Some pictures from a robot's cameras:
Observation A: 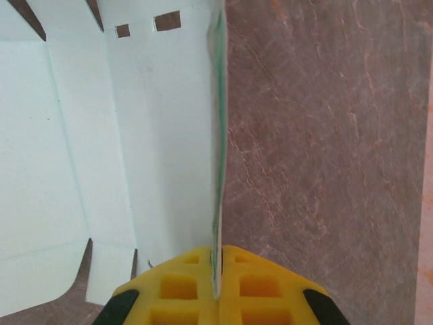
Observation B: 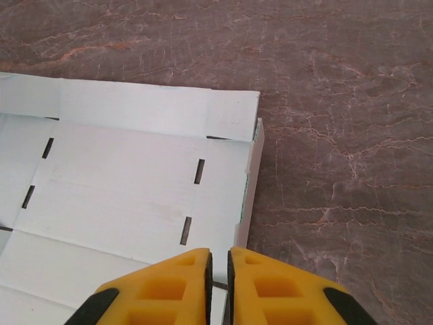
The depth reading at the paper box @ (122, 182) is 215mm.
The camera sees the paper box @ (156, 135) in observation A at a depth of 177mm.
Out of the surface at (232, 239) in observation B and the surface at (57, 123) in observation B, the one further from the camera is the surface at (57, 123) in observation B.
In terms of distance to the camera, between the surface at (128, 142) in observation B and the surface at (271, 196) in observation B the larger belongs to the surface at (128, 142) in observation B.
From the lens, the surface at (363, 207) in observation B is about 178mm away.
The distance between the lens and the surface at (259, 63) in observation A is 241mm.
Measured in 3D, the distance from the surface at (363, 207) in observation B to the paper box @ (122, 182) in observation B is 181mm.
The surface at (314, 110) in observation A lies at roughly 281mm from the camera.
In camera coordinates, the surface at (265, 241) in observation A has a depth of 291mm.
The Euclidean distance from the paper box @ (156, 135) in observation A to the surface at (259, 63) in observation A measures 125mm.
